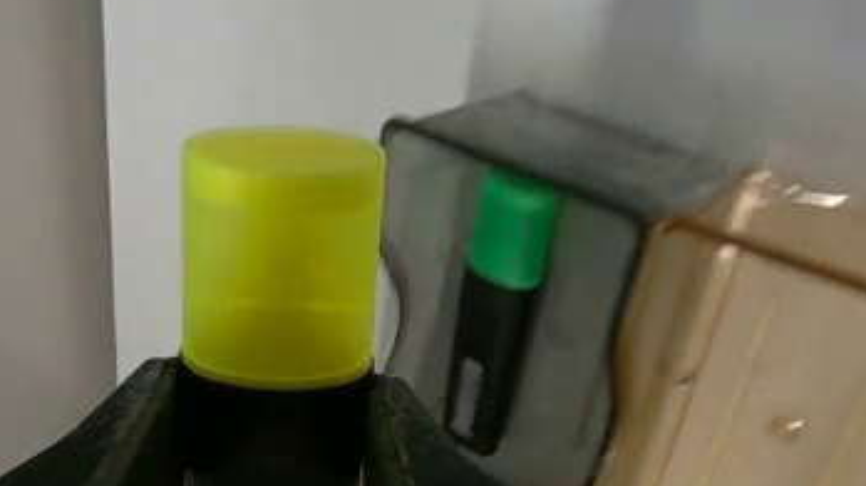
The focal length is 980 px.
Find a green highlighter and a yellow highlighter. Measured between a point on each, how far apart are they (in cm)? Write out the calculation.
Green highlighter: pixel (517, 216), depth ≈ 29.8 cm
Yellow highlighter: pixel (279, 202), depth ≈ 12.0 cm
Difference in the image plane ≈ 6.7 cm
Depth difference = 29.8 - 12.0 = 17.8 cm
Total distance = sqrt(difference in the image plane^2 + depth difference^2) = sqrt(6.7^2 + 17.8^2) = 19.0 cm
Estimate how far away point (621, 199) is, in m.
0.231
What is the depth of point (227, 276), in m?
0.126
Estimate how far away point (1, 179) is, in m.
0.420
